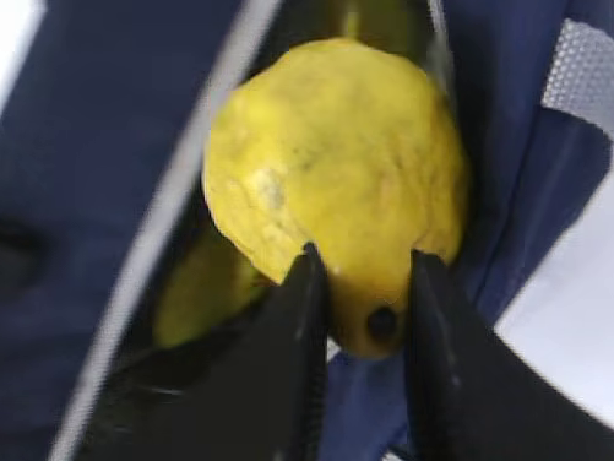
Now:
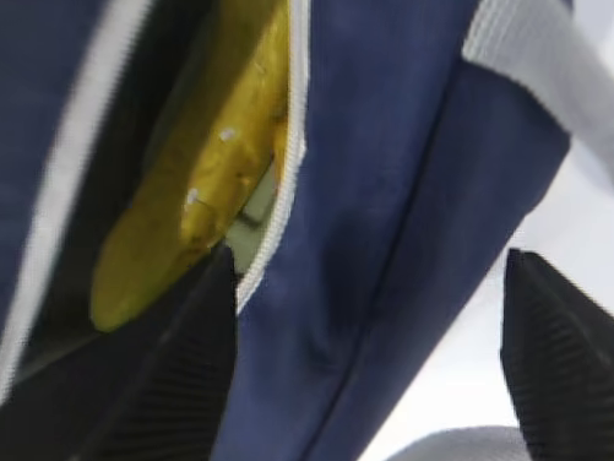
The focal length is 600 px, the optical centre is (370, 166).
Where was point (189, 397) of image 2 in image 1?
on the gripper
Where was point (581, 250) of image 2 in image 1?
[613, 277]
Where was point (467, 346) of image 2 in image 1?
hidden
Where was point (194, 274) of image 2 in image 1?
on the gripper
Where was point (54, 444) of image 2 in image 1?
on the gripper
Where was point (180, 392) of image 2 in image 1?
on the gripper
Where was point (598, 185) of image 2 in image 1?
out of view
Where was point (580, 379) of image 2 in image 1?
on the gripper
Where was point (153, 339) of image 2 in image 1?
on the gripper
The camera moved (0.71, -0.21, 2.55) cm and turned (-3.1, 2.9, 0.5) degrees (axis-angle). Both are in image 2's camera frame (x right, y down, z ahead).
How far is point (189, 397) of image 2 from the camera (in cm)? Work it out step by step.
In image 1: it moves with the camera, so can't triangulate
Depth by eye: about 9.4 cm
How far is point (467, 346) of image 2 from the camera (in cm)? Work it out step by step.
In image 1: hidden, so can't triangulate
Depth by eye: about 29.8 cm
